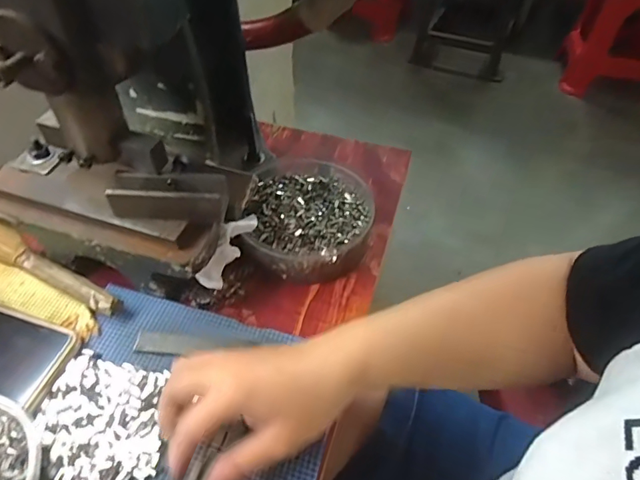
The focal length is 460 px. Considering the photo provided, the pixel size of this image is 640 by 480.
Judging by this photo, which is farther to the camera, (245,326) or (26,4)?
(245,326)

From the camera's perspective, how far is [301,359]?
0.312m

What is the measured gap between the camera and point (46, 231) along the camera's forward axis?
0.391 metres

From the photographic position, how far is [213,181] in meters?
0.365

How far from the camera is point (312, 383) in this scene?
308 millimetres

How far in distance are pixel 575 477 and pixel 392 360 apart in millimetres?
141

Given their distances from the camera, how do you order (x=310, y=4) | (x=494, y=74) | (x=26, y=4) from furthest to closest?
(x=494, y=74) → (x=310, y=4) → (x=26, y=4)

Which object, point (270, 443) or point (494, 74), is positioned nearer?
point (270, 443)

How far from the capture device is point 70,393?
352 millimetres

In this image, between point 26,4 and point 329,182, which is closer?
point 26,4

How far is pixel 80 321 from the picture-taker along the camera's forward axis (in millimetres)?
395

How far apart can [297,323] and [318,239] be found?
0.080 m

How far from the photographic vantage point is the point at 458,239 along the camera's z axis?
1487 mm

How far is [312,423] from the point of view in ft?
0.998

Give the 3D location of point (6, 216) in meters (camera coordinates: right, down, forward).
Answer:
(-0.279, -0.021, 0.399)

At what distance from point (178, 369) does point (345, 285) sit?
0.593ft

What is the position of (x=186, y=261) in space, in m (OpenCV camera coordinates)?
(-0.107, 0.017, 0.365)

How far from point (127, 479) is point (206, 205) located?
19.9 centimetres

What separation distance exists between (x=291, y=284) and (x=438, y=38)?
2093mm

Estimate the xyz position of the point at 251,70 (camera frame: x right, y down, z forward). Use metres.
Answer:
(-0.130, -0.320, 0.852)

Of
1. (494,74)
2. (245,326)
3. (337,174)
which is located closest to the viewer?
(245,326)

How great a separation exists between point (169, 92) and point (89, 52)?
0.458ft

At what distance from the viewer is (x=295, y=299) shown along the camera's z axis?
42.9 centimetres
